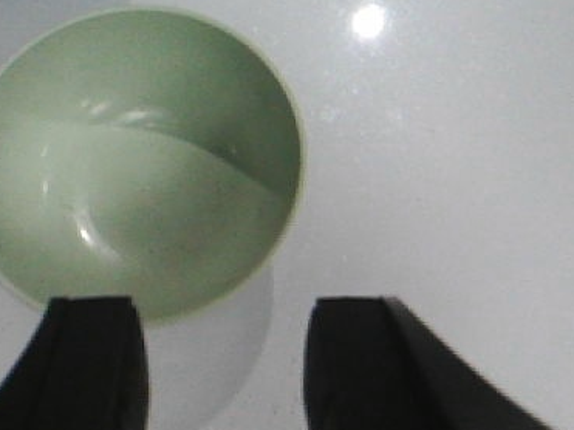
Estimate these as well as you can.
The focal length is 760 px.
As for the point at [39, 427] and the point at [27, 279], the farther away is the point at [27, 279].
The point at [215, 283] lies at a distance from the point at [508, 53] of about 182 mm.
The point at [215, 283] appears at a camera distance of 299 mm.
